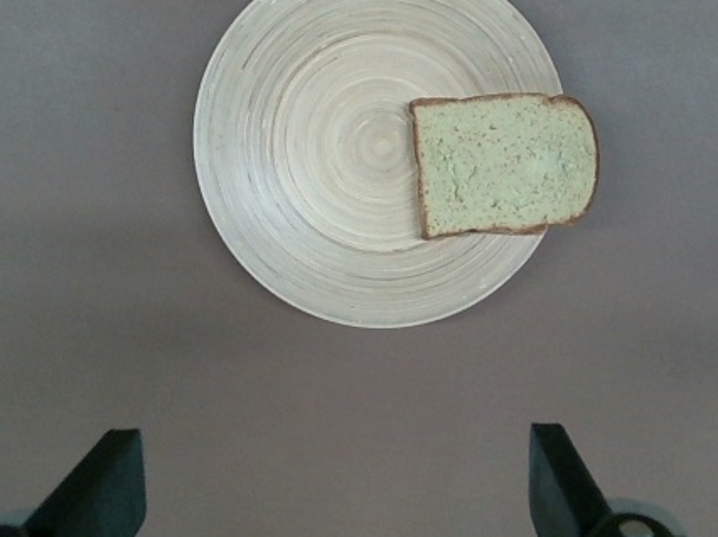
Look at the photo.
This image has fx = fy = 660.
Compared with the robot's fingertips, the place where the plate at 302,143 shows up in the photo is higher.
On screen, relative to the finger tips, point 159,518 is lower.
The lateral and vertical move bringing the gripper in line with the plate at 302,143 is 5.6 centimetres to the left and 6.9 centimetres up.
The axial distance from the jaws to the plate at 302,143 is 39.3 centimetres.
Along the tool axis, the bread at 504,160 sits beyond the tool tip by 35.8 centimetres.
